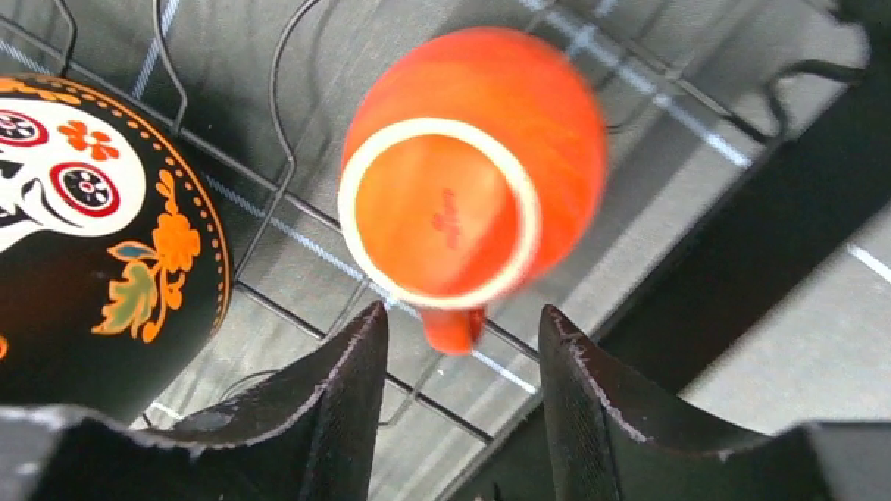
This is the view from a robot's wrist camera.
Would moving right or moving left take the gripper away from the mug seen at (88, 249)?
Right
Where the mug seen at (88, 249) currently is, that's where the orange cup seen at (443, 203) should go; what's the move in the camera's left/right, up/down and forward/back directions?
7.9 cm left, 0.8 cm down and 2.3 cm forward
